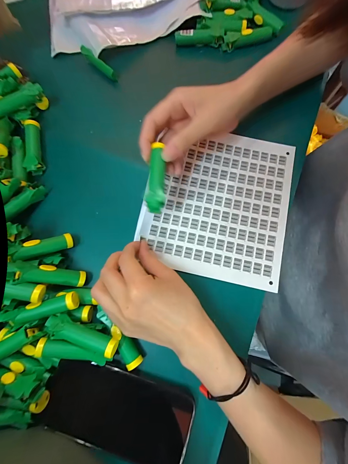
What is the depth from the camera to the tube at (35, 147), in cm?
30.9
